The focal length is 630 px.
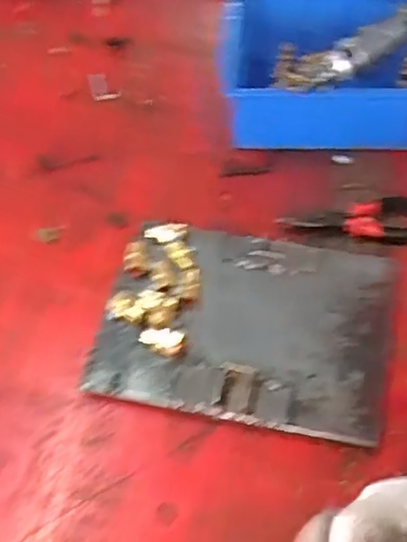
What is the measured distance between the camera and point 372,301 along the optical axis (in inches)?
22.29

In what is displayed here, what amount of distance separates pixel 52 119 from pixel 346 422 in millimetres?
504

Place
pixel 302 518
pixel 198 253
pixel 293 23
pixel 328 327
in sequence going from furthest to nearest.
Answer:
pixel 293 23 > pixel 198 253 > pixel 328 327 > pixel 302 518

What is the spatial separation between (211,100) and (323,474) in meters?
0.488

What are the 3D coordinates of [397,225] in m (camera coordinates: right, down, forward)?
(0.199, -0.047, 0.627)

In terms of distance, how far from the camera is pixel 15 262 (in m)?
0.651

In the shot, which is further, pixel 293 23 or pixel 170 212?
pixel 293 23

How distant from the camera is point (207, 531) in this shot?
0.477 metres

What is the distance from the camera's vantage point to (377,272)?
588mm

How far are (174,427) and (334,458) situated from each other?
0.134 meters

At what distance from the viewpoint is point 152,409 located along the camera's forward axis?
0.529 m

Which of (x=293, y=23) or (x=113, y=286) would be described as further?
(x=293, y=23)

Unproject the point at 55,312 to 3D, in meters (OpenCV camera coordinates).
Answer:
(-0.138, 0.040, 0.609)

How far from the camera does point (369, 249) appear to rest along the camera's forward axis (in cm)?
61.3

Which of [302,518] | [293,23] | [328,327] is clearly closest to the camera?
[302,518]

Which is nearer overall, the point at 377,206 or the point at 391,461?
the point at 391,461

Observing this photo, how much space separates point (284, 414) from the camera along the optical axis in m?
0.506

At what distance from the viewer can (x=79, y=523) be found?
47.9 cm

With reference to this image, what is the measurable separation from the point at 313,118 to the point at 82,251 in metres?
0.281

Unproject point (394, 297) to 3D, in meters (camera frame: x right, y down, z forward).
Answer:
(0.179, 0.025, 0.573)

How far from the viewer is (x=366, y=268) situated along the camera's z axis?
59.1 centimetres

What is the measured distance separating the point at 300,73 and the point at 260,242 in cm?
26.3

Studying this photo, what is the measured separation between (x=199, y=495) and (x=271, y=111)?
0.400 meters
